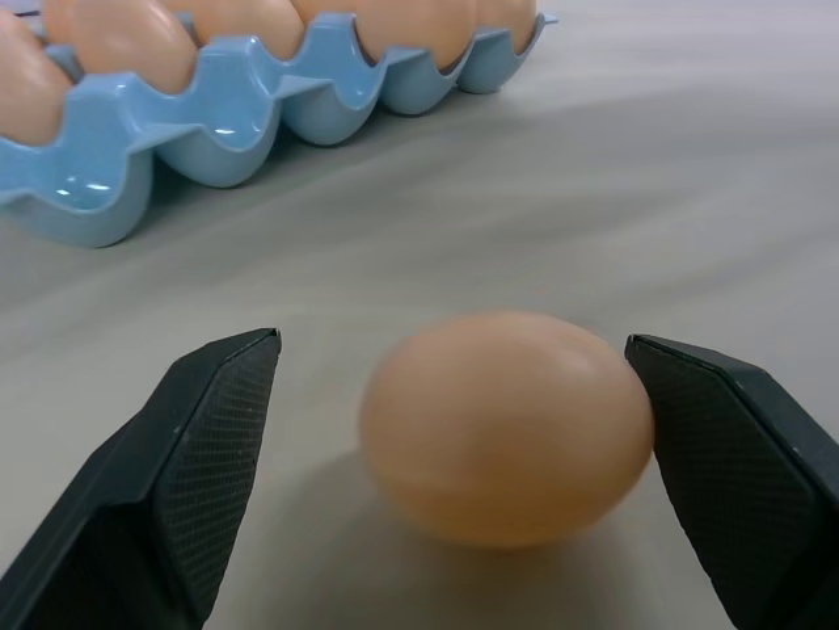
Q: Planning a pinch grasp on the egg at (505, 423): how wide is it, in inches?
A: 1.8 inches
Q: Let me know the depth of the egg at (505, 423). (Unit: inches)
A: 2.8 inches
